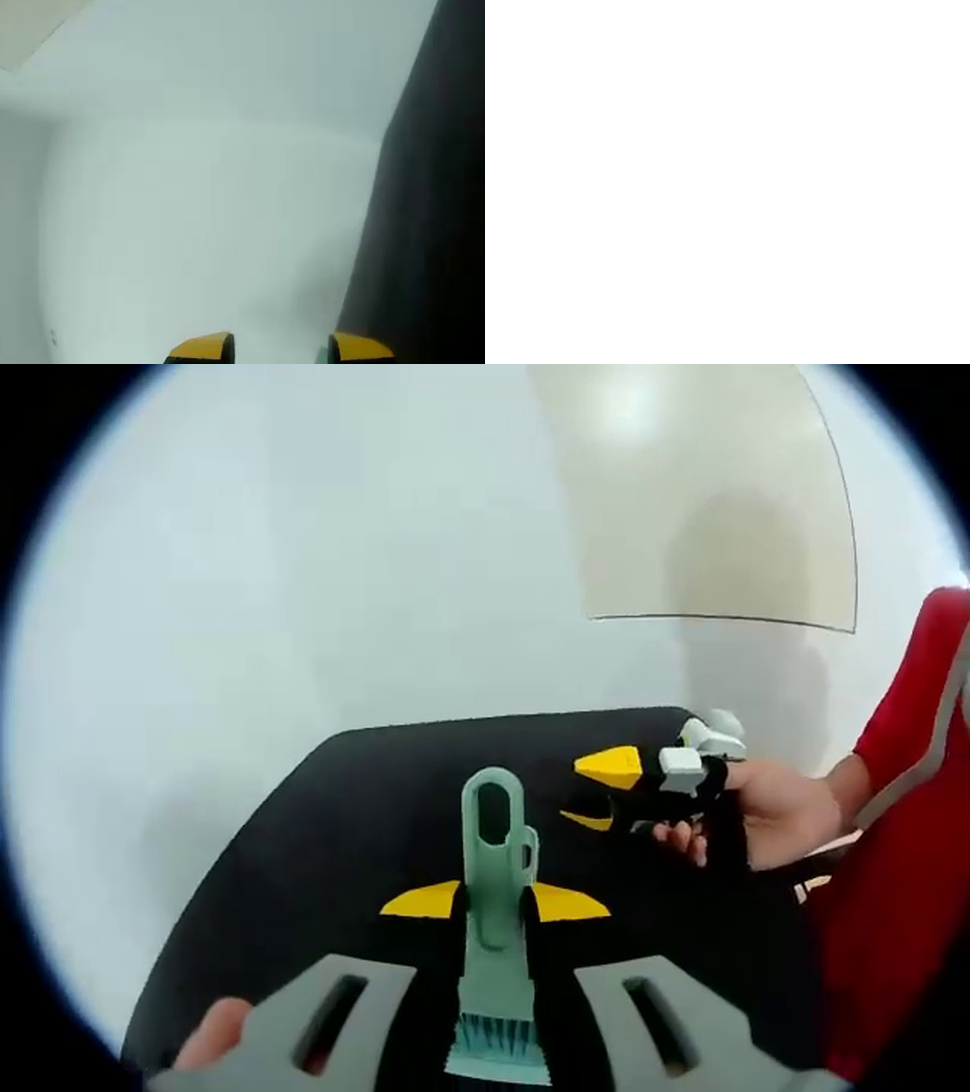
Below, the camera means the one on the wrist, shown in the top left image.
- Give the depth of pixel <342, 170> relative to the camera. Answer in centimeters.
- 56.9 cm
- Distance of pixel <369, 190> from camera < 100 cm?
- Yes
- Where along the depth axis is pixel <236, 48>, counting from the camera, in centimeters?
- 32.5 cm
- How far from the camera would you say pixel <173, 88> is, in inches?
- 20.5 in
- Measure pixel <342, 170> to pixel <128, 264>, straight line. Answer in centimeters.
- 75.2 cm
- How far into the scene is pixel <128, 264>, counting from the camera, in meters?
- 0.781 m
